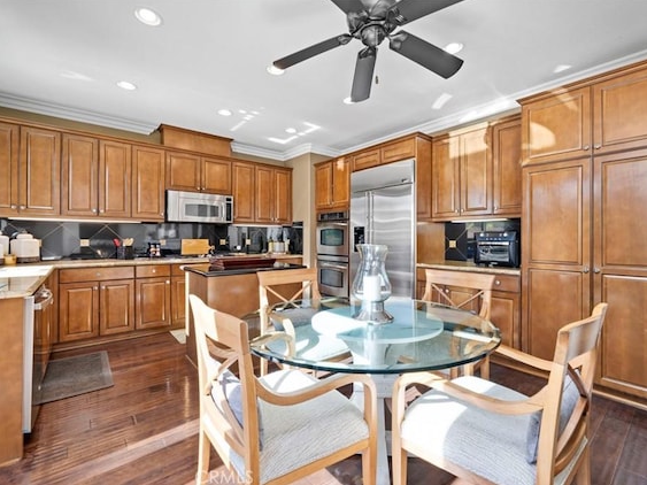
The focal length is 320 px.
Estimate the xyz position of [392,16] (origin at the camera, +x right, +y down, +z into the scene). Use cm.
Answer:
(34, -109, 157)

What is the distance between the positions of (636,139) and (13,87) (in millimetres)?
5232

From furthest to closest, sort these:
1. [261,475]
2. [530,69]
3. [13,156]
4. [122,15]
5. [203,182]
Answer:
1. [203,182]
2. [13,156]
3. [530,69]
4. [122,15]
5. [261,475]

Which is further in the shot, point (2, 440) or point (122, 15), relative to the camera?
point (122, 15)

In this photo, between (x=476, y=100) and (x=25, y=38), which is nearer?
(x=25, y=38)

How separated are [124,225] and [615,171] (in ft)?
16.3

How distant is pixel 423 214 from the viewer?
361 cm

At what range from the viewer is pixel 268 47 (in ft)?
8.05

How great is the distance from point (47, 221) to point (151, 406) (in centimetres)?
279

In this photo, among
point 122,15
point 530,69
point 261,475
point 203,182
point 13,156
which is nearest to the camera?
point 261,475

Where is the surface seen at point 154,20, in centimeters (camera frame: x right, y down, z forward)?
(-111, -147, 216)

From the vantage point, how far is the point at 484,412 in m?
1.21

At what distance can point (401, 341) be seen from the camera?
1.40 meters

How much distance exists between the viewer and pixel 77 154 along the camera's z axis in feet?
11.8

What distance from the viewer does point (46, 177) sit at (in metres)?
3.46

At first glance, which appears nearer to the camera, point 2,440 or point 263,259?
point 2,440

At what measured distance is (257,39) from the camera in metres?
2.36

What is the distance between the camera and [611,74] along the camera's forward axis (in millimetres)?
2219

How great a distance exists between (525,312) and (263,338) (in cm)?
229

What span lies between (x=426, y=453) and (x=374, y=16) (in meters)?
1.91

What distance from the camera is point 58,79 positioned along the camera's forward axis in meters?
3.00

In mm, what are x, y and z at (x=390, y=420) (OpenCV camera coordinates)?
(413, 1095, 1998)

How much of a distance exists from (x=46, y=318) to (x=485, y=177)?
13.1 feet
